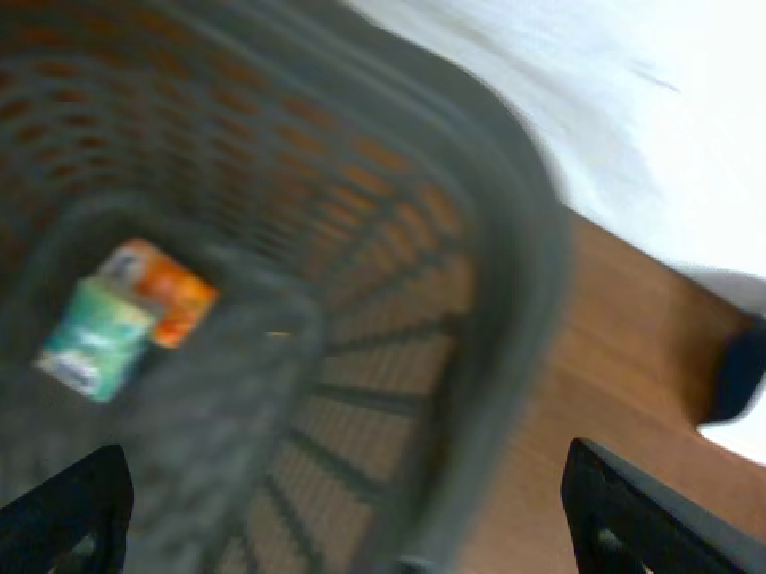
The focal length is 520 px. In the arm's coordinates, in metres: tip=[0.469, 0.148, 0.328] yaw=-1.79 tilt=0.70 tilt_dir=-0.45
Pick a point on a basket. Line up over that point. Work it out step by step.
Basket: at (509, 271)
Spot straight below the gripper: (269, 421)
Offset right in the image ~ 0.069 m
Offset up in the image ~ 0.058 m
Image right, in the arm's axes = (cos(yaw), sin(yaw)) = (cos(-1.79), sin(-1.79)) = (-0.217, -0.976)
Image up, in the arm's axes = (-sin(yaw), cos(yaw)) = (0.976, -0.217)
Move = offset right * image right + offset up * image up = 0.069 * (-0.217, -0.976) + 0.058 * (0.976, -0.217) = (0.042, -0.080) m
Goal = tip + move = (0.469, 0.148) + (0.042, -0.080) = (0.511, 0.068) m
Length of the move = sqrt(0.042**2 + (-0.080)**2) = 0.090 m
Lined up to begin with (within 0.02 m)? 0.090 >= 0.02, so no
